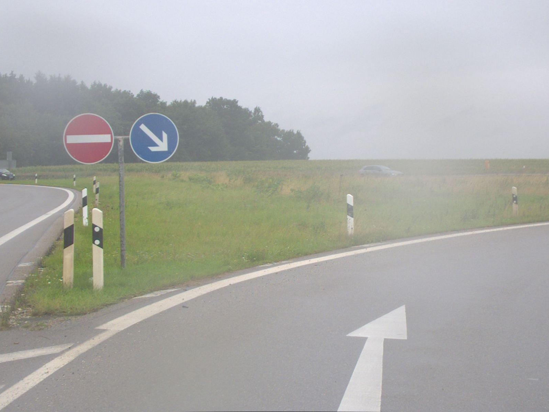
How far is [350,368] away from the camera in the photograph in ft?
30.9

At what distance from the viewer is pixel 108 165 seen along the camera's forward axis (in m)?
17.5

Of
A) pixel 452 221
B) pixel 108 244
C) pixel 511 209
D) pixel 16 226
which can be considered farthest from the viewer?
pixel 511 209

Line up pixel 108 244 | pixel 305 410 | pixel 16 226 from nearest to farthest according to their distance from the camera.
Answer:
pixel 305 410 < pixel 108 244 < pixel 16 226

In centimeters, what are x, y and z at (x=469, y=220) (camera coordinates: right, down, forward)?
(518, 38, 3118)

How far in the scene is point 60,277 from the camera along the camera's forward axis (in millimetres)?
17072

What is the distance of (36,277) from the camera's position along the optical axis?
17152 mm

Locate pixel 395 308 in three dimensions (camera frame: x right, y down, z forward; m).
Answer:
(1.41, 1.19, 13.70)

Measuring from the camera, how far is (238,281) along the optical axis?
1624 centimetres

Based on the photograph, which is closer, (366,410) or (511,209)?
(366,410)

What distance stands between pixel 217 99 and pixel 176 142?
0.89 m

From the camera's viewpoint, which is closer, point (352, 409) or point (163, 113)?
point (352, 409)

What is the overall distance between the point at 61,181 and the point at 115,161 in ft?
2.75

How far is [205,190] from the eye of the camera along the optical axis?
17.6m

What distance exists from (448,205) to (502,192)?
8680mm

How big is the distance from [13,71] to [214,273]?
4141 millimetres

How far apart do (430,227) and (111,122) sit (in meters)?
12.5

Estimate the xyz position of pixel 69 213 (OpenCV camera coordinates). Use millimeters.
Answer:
(-3019, 110, 17290)

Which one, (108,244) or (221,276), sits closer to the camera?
(108,244)

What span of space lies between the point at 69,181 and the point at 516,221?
16676 millimetres

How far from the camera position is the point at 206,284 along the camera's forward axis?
1552 centimetres

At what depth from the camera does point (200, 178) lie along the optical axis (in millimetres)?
17568

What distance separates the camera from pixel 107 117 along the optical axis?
17361 mm
